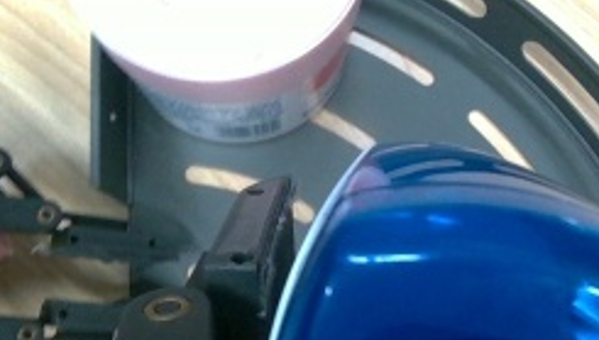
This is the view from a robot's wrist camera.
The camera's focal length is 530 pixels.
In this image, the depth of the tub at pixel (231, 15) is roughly 0.16 meters.
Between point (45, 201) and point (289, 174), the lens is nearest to point (45, 201).
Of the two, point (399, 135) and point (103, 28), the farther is point (399, 135).
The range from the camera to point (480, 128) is 0.23 meters.
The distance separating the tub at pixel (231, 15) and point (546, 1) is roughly 0.16 meters.
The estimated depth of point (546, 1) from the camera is 0.24 meters.
